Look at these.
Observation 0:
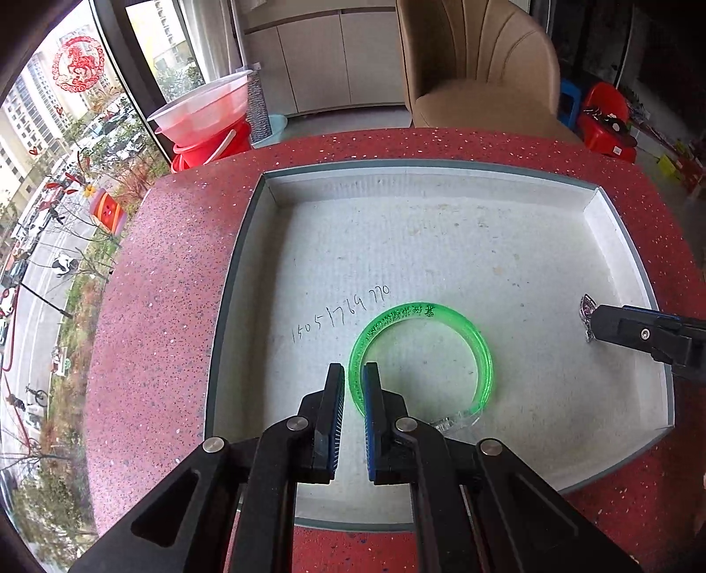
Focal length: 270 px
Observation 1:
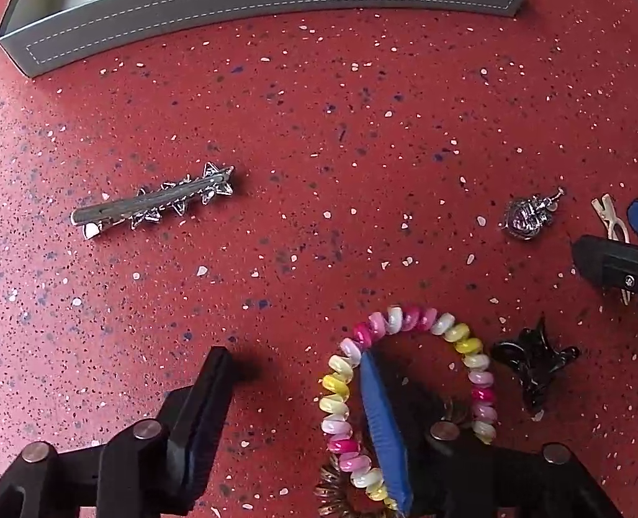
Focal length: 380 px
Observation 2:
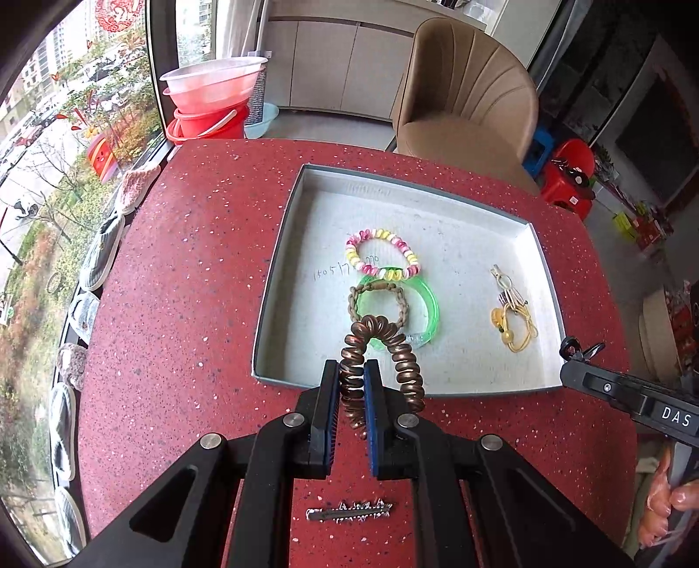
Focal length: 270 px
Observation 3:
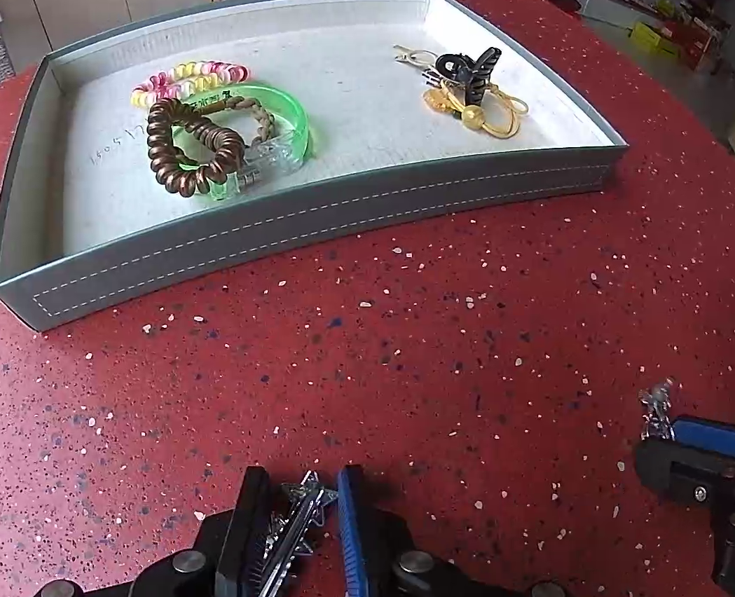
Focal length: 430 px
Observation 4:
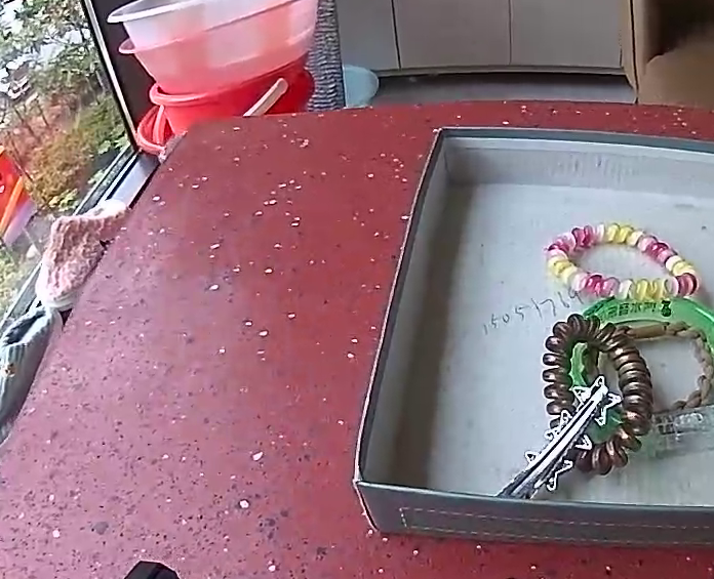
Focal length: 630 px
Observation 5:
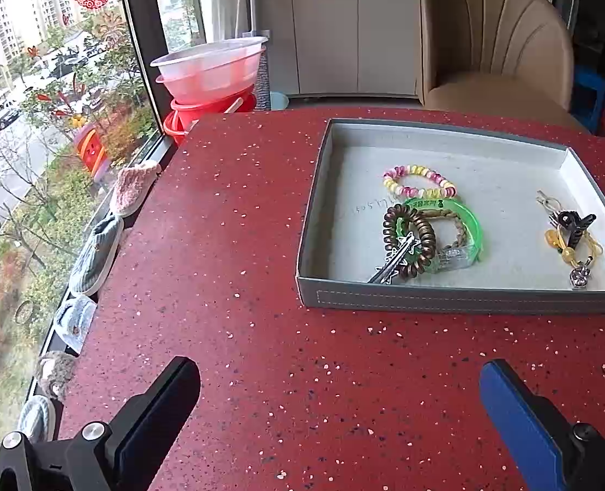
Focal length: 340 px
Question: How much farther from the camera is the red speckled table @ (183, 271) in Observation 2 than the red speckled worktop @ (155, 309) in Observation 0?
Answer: 3.0 cm

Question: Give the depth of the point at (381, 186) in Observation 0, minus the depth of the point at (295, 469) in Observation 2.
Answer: 13.3 cm

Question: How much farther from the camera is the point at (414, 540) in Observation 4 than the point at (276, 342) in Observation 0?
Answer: 4.1 cm

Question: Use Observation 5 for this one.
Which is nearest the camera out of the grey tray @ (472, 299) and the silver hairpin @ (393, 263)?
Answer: the grey tray

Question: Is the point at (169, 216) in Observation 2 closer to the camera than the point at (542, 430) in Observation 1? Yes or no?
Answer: no

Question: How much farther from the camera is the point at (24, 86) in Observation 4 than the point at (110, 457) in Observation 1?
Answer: 86.6 cm

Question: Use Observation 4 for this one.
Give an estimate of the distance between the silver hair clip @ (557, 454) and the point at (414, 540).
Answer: approx. 5.7 cm

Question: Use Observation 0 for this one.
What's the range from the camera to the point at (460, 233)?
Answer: approx. 18.4 cm

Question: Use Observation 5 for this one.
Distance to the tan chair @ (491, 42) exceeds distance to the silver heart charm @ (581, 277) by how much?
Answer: approx. 59.8 cm

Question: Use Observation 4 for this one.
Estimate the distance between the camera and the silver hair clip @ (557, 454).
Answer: approx. 19.6 cm

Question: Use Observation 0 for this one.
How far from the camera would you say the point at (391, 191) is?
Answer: approx. 20.2 cm

